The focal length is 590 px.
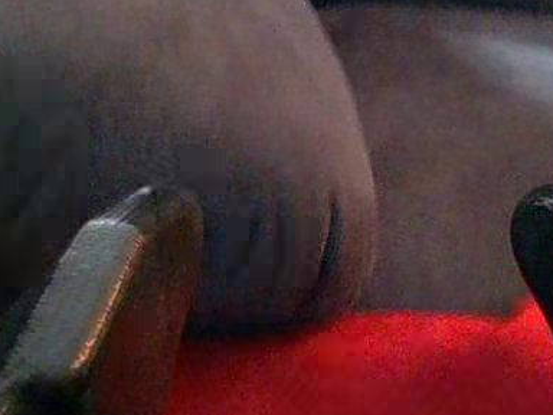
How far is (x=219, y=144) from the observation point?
21.5 centimetres

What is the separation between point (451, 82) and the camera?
0.47 m

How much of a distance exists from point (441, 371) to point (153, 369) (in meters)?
0.19

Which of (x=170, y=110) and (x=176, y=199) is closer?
(x=176, y=199)

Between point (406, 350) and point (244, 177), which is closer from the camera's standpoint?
point (244, 177)

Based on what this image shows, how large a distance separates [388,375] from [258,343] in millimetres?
58

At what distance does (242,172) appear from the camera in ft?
0.72

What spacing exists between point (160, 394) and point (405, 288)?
250 mm

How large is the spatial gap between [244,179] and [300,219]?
2.9cm

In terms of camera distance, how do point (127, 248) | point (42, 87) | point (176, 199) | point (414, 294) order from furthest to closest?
point (414, 294), point (42, 87), point (176, 199), point (127, 248)

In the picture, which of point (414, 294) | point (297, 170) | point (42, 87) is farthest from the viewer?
point (414, 294)

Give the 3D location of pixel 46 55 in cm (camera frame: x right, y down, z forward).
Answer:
(-7.8, -5.2, 20.3)

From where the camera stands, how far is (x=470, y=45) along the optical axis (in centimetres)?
53.9

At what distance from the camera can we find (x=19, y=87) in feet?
0.65

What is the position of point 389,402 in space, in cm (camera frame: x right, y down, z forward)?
(4.6, 7.9, 24.0)

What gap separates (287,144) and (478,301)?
15.6cm

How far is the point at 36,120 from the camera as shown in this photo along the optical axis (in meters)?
0.20

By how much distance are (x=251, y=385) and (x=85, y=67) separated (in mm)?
143

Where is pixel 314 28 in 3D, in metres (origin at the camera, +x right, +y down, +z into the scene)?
(0.024, -0.113, 0.361)

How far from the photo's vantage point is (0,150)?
198mm

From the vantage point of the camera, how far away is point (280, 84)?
0.25 meters

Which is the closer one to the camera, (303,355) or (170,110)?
(170,110)

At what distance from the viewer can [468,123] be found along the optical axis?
42.2 centimetres
